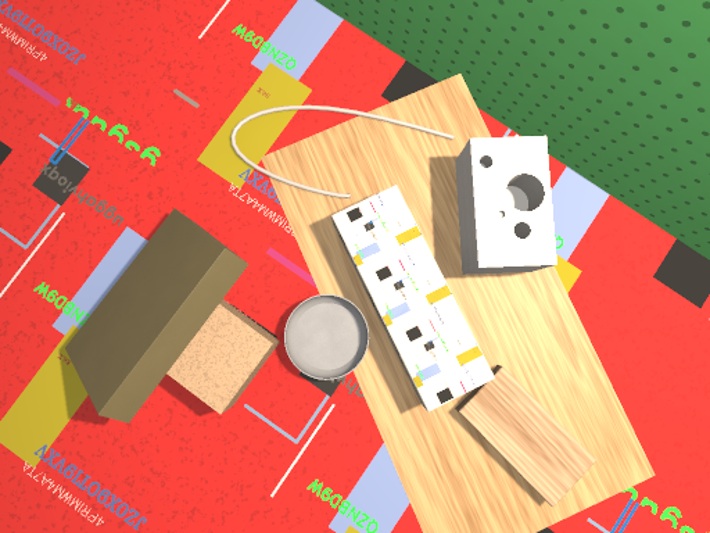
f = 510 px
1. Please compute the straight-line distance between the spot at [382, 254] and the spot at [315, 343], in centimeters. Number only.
10.7
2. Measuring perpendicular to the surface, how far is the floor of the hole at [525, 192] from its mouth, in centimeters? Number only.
4.0
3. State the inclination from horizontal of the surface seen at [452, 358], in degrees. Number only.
0
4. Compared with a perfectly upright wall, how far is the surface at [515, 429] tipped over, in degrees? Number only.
90
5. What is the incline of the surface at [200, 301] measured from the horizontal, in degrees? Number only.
51
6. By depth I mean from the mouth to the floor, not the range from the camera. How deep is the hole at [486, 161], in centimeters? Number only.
2.1
